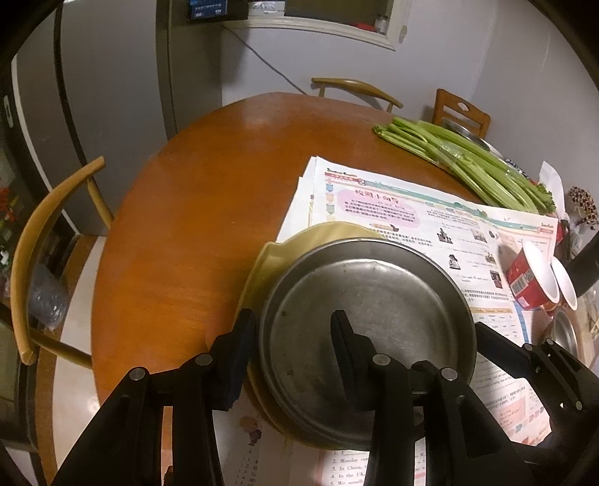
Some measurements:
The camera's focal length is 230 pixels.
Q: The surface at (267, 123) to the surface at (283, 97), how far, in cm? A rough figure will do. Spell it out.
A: twenty-two centimetres
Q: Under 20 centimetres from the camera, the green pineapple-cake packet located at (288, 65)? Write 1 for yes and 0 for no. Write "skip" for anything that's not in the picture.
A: skip
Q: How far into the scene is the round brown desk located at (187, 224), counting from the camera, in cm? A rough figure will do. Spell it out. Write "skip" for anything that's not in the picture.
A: twenty-one centimetres
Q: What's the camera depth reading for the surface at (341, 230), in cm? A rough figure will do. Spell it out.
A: seventeen centimetres
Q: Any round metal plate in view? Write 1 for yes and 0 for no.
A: 1
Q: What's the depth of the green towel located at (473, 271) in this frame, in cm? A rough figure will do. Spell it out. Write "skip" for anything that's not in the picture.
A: skip
